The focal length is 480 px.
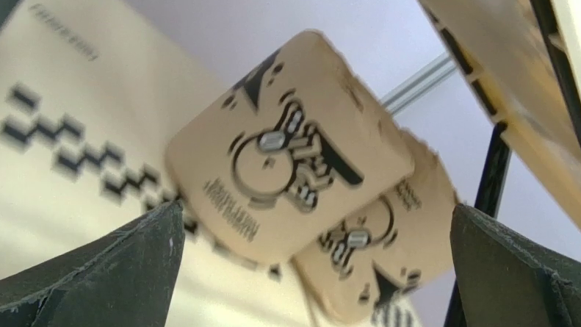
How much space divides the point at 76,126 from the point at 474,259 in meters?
0.19

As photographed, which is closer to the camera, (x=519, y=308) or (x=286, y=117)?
(x=519, y=308)

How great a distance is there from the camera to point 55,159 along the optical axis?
20.4 cm

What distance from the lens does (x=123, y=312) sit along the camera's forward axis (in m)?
0.11

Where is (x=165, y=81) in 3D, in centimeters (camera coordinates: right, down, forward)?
(-8.9, -5.9, 34.8)

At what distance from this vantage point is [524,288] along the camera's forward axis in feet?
0.31

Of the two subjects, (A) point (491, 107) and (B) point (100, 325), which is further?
(A) point (491, 107)

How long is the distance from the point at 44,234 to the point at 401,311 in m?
0.39

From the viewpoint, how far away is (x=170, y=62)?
14.63 inches

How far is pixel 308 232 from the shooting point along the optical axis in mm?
275

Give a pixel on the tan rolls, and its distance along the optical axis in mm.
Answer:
(283, 153), 253 mm

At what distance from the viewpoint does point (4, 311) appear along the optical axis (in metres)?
0.07

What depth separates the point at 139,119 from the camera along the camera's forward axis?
286 mm

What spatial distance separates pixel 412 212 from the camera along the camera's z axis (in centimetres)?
30.2

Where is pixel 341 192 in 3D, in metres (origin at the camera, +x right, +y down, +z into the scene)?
(0.028, 0.016, 0.262)

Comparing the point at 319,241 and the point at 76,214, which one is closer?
the point at 76,214

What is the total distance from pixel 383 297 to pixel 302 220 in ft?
0.31

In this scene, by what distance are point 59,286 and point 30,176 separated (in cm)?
11.7
